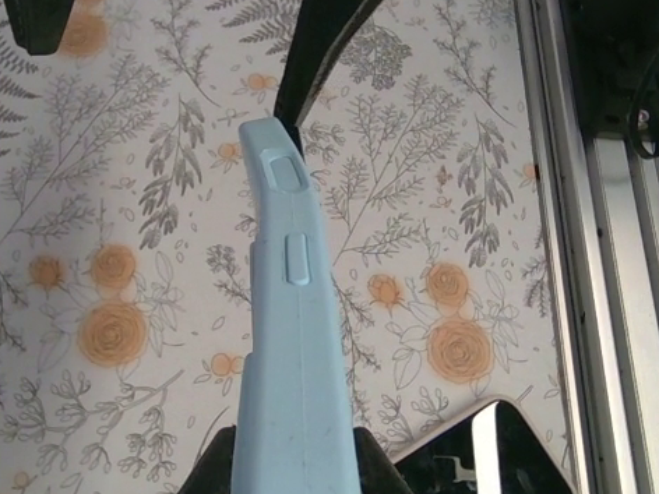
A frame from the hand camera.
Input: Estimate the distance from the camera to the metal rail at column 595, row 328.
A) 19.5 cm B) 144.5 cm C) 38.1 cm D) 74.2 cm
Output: C
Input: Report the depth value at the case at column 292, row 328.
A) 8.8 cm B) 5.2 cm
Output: A
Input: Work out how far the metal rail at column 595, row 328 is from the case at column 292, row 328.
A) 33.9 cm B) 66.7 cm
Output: A
